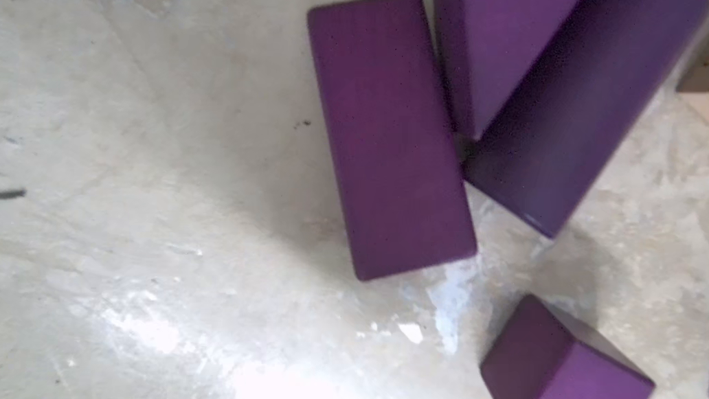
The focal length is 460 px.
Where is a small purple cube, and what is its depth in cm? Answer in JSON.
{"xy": [569, 393], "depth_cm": 11.7}
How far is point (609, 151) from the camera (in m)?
0.105
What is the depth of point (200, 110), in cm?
11.7
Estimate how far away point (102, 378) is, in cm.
13.2
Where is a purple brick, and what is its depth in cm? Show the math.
Pixel: (376, 69)
Opposite edges: (330, 146), (449, 122)
Span in pixels = √((449 − 330)² + (146 − 122)²) = 121 px
Physical span ≈ 2.8 cm
Depth = focal length × physical span ÷ span in pixels = 460 × 2.8 ÷ 121 = 10.6 cm
